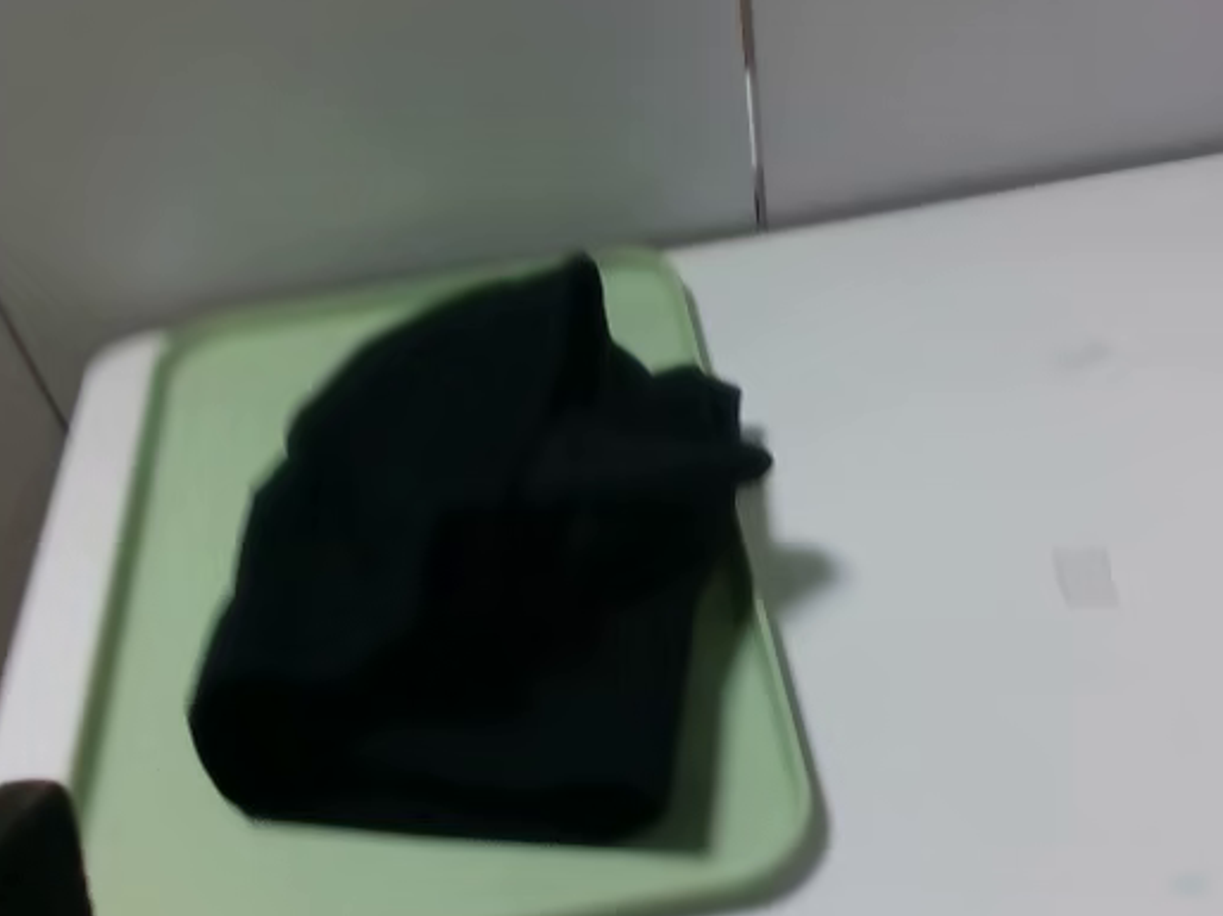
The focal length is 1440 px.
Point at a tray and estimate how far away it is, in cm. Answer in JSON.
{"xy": [217, 902], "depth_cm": 48.7}
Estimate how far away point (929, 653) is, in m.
0.529
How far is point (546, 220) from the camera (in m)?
0.721
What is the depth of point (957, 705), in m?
0.512
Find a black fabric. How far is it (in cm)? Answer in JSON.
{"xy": [491, 526], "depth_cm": 50.1}
